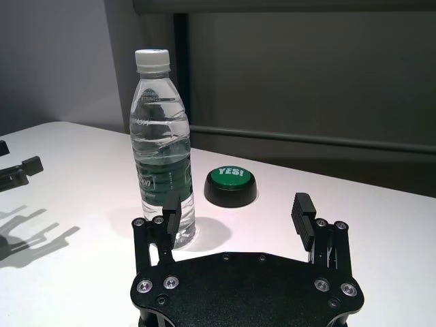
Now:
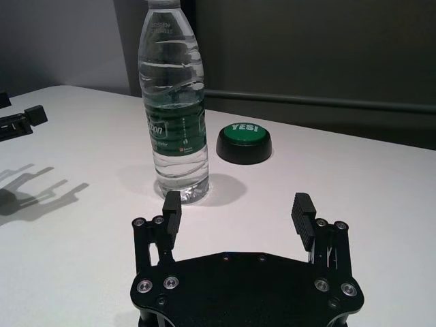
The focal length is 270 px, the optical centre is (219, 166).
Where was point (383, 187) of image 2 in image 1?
[360, 230]
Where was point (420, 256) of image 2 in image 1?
[393, 303]
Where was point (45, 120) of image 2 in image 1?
[41, 169]
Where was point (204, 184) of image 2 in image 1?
[190, 229]
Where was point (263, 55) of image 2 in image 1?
[252, 94]
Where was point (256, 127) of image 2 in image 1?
[241, 171]
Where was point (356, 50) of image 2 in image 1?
[338, 91]
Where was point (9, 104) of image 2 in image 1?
[8, 152]
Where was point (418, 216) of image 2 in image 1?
[392, 261]
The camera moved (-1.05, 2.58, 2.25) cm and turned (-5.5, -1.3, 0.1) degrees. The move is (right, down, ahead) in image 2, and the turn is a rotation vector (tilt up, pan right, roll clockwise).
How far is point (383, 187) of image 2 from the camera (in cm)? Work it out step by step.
Match in image 1: (360, 230)
Lens distortion: small
Corrected for the turn = (360, 230) rotated by (5.5, 1.3, -0.1) degrees = (365, 204)
Disparity in x = 365 - 383 = -18 px
Pixels from centre = 365 - 219 = 146 px
Depth = (focal length * move right - pixels from centre * move ahead) / disparity = (270 * (-1.05) - 146 * 2.25) / (-18) = (-283.5 - 328.5) / (-18) = -612 / (-18) = 34.0 cm
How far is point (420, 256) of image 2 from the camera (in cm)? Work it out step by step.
Match in image 1: (393, 303)
Lens distortion: small
Corrected for the turn = (393, 303) rotated by (5.5, 1.3, -0.1) degrees = (394, 273)
Disparity in x = 394 - 420 = -26 px
Pixels from centre = 394 - 219 = 175 px
Depth = (focal length * move right - pixels from centre * move ahead) / disparity = (270 * (-1.05) - 175 * 2.25) / (-26) = (-283.5 - 393.75) / (-26) = -677.25 / (-26) = 26.0 cm
